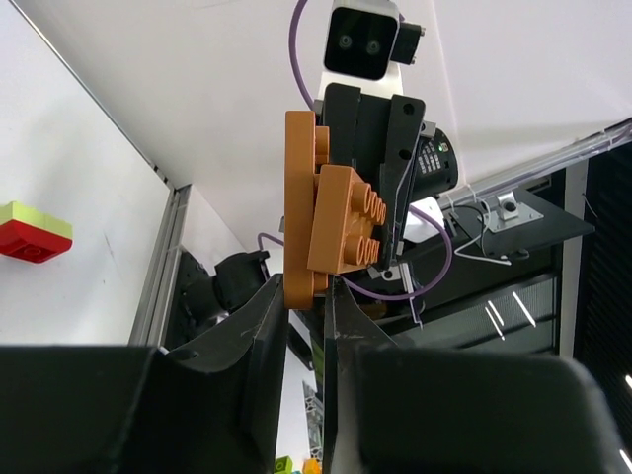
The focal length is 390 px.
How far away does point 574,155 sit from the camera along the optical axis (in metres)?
0.843

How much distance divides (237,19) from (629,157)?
10.271 ft

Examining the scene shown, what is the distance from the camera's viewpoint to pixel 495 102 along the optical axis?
0.758 m

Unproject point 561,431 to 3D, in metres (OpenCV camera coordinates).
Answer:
(0.019, 0.015, 0.030)

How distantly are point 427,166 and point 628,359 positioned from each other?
14.575 feet

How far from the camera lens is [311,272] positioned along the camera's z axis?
0.411 ft

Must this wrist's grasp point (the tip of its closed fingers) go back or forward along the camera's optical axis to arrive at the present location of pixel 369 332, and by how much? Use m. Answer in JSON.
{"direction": "back", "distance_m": 0.060}

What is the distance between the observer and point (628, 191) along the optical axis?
280.8 cm

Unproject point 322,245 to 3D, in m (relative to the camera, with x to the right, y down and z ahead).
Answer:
(0.002, 0.001, 0.116)

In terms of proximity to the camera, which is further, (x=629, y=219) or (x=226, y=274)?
(x=629, y=219)

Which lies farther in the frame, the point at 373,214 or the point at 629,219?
the point at 629,219

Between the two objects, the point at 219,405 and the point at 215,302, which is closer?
the point at 219,405

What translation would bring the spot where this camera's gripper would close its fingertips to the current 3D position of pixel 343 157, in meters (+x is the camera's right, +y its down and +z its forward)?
(0.021, -0.062, 0.063)

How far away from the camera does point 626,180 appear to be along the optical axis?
9.151ft

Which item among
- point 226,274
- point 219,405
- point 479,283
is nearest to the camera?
point 219,405

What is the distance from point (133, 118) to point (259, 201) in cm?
29.0

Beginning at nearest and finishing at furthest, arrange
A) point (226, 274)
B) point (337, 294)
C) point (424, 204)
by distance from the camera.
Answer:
point (337, 294)
point (424, 204)
point (226, 274)

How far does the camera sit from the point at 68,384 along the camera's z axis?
0.106 ft

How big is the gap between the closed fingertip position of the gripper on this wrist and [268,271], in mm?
420

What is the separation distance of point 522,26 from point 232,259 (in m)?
0.635

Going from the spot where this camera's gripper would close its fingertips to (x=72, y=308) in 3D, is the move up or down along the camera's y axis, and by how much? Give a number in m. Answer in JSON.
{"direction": "down", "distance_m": 0.056}

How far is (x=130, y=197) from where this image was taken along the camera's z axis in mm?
591

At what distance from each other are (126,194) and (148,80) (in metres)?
0.209

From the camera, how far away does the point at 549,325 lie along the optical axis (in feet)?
14.558

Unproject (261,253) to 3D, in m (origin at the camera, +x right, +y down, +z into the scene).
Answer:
(-0.080, 0.018, 0.564)

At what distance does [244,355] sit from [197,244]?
0.672m

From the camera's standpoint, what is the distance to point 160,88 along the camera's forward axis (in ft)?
2.162
